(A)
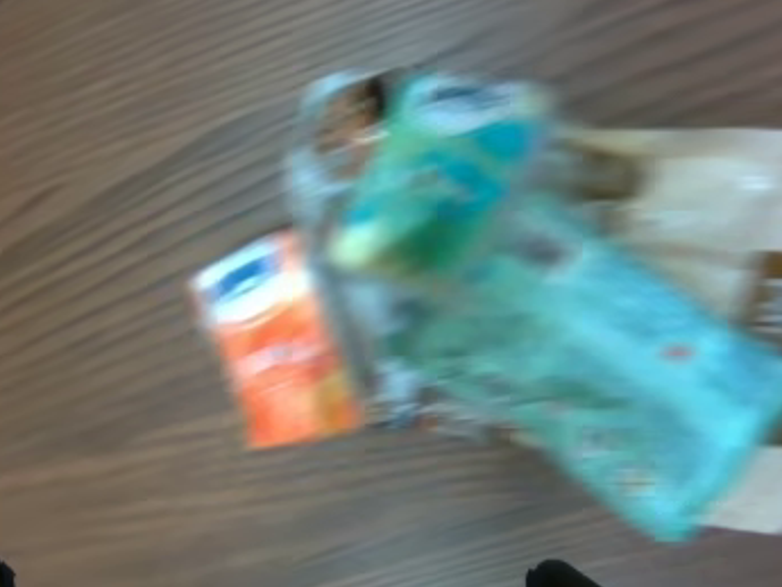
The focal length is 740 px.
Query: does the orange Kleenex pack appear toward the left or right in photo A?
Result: Left.
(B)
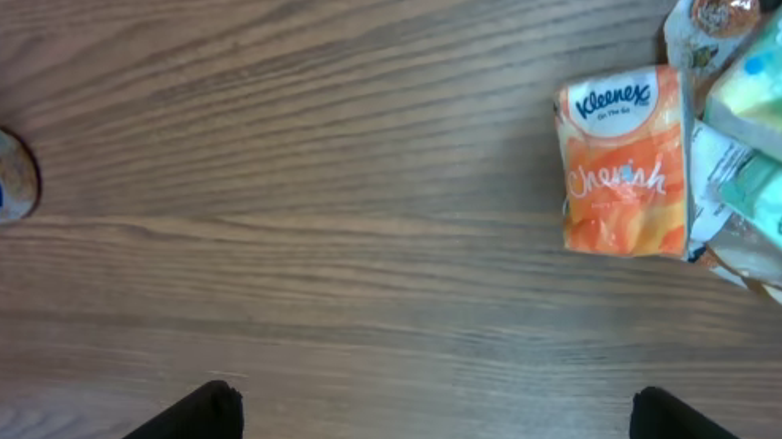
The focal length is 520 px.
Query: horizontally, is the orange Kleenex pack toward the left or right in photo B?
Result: Right.
